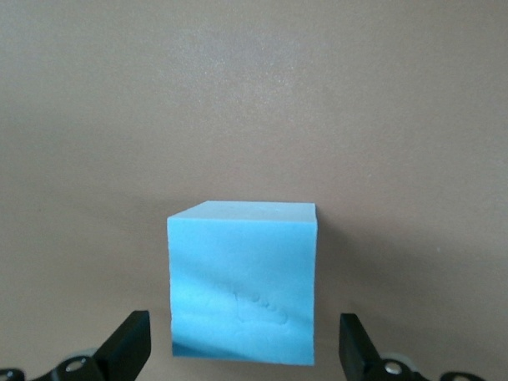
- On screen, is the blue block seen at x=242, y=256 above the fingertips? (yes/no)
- yes
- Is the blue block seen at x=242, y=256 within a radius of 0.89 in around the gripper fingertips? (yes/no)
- no
